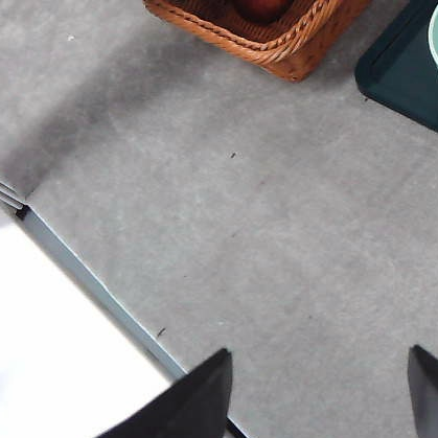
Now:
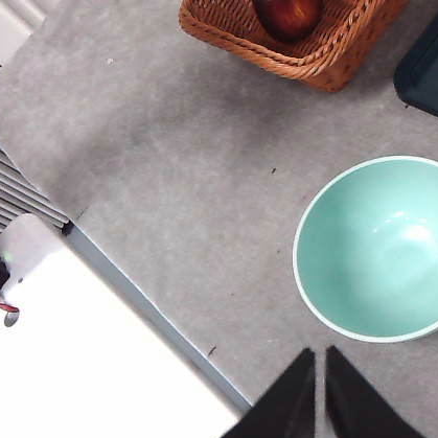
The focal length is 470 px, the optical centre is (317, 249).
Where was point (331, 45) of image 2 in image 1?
[294, 32]
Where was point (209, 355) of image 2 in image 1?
[158, 336]
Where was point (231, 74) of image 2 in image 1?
[195, 58]
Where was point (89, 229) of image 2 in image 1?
[39, 206]
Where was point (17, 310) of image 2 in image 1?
out of view
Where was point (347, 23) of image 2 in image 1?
[310, 12]
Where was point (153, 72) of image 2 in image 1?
[114, 51]
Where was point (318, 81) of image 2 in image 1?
[281, 69]
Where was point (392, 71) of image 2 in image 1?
[354, 65]
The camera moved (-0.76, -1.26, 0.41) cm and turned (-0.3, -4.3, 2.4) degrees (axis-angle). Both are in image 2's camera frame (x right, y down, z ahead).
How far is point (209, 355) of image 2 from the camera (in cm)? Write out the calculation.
Match in image 1: (158, 336)
Lens distortion: small
Without the rotation = (158, 336) rotated by (0.3, 4.3, -2.4) degrees = (200, 337)
Parallax in y = 337 - 355 = -18 px
Pixels from centre = 337 - 249 = 88 px
Depth = (focal length * move down - pixels from centre * move ahead) / parallax = (470 * (-1.26) - 88 * 0.41) / (-18) = (-592.2 - 36.08) / (-18) = -628.28 / (-18) = 34.9 cm
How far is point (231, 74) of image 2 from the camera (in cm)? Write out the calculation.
Match in image 1: (195, 58)
Lens distortion: small
Without the rotation = (195, 58) rotated by (0.3, 4.3, -2.4) degrees = (224, 63)
Parallax in y = 63 - 74 = -11 px
Pixels from centre = 63 - 249 = -186 px
Depth = (focal length * move down - pixels from centre * move ahead) / parallax = (470 * (-1.26) - (-186) * 0.41) / (-11) = (-592.2 - (-76.26)) / (-11) = -515.94 / (-11) = 46.9 cm
